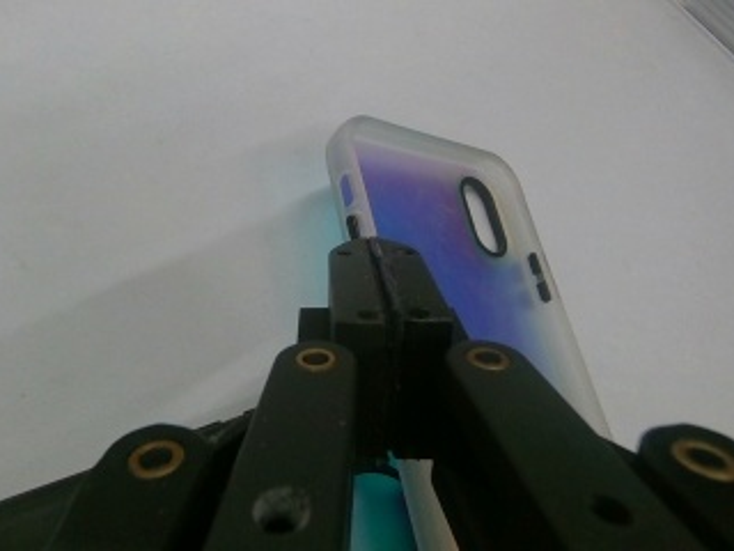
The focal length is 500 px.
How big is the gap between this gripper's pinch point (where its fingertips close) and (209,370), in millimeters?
46

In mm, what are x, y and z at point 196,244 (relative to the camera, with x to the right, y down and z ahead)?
(-48, -9, 134)

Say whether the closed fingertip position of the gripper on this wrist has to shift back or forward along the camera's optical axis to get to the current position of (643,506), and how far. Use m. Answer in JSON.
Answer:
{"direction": "back", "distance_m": 0.062}

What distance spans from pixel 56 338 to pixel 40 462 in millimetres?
28

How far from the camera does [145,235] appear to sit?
0.130 m

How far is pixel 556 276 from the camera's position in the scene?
0.176 m

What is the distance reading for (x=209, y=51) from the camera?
163 mm

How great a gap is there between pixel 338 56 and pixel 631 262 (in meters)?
0.132

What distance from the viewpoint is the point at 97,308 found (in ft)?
0.388

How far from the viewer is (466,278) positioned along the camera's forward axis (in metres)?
0.145

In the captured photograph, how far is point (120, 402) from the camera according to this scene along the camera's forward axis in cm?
11.2

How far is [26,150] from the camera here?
127 millimetres

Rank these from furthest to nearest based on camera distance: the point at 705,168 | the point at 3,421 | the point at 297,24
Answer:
1. the point at 705,168
2. the point at 297,24
3. the point at 3,421

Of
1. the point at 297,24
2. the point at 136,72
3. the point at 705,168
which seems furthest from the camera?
the point at 705,168

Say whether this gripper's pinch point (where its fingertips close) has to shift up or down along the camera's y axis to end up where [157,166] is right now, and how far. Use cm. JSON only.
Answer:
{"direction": "up", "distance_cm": 3.4}

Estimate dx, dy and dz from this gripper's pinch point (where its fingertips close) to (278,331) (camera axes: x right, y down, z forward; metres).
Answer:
(-0.023, 0.013, 0.021)

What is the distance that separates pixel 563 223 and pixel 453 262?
0.064 metres

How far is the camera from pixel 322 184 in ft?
0.516

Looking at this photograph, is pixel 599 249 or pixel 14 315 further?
pixel 599 249

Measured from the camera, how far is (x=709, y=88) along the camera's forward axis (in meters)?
0.259

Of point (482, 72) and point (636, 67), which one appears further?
point (636, 67)

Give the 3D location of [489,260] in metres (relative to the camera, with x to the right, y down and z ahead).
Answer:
(0.036, -0.004, 0.153)

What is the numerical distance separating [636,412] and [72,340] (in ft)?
0.543

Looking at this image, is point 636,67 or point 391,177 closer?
point 391,177

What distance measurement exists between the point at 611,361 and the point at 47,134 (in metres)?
0.185

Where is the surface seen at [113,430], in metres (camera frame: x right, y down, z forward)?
(-0.058, 0.036, 0.109)

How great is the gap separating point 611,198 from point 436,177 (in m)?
0.082
